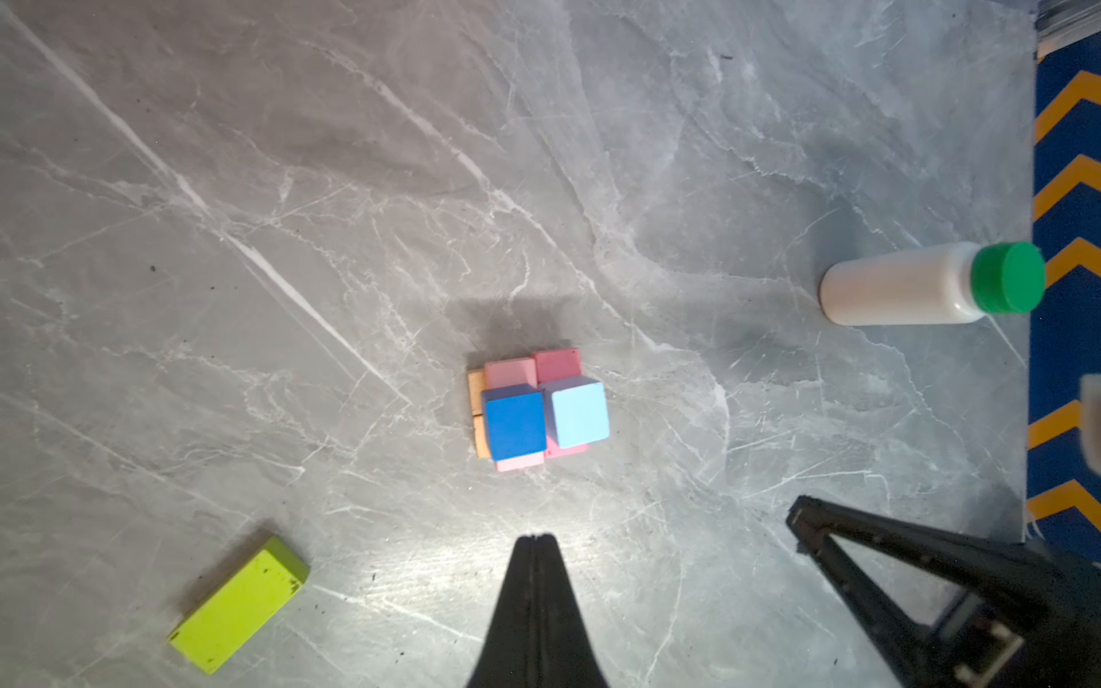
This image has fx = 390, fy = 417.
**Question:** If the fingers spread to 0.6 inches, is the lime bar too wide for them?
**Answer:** Yep.

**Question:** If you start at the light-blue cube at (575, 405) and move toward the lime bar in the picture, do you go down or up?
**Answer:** Down.

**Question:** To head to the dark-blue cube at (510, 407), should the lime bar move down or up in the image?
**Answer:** Up.

